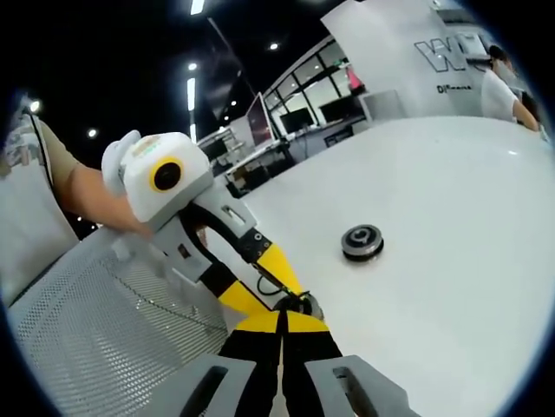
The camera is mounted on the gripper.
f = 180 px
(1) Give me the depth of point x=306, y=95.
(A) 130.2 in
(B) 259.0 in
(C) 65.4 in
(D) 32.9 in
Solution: (A)
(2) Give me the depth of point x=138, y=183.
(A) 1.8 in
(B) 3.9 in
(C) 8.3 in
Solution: (B)
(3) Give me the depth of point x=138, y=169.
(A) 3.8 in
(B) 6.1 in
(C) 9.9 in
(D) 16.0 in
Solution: (A)
